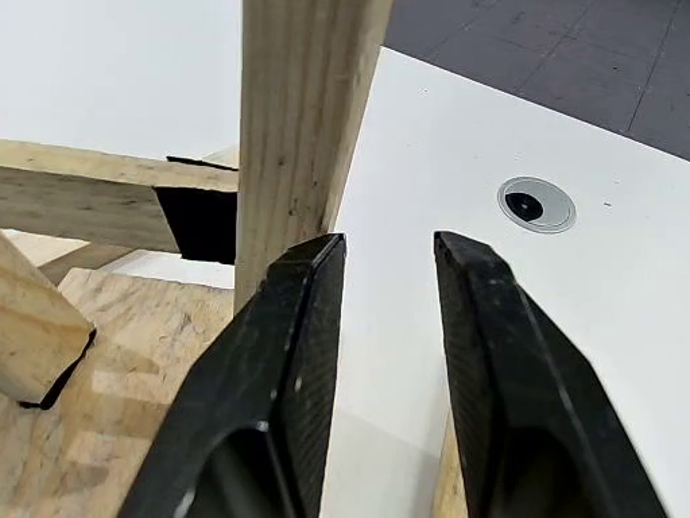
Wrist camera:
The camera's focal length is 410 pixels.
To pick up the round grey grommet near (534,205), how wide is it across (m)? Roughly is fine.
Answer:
About 0.06 metres
